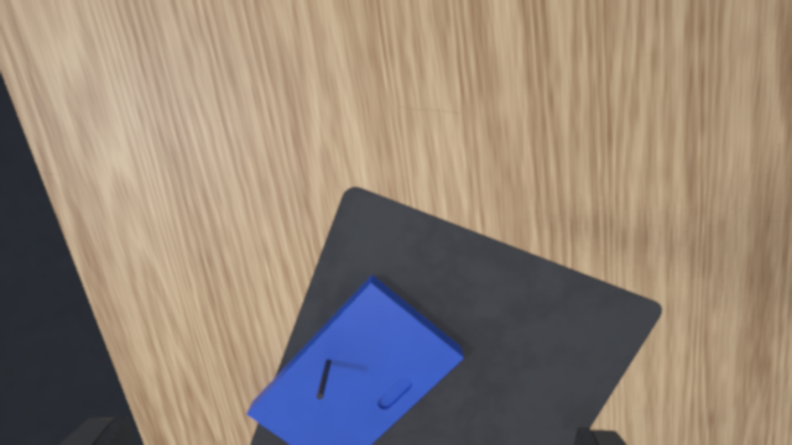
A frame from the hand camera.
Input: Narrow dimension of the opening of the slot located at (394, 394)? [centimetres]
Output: 1.0 cm
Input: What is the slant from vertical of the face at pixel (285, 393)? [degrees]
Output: 90 degrees
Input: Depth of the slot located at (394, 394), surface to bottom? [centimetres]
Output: 0.4 cm
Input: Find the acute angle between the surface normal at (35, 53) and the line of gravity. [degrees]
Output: 0 degrees
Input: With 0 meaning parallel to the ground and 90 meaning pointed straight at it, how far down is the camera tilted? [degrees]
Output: 74 degrees
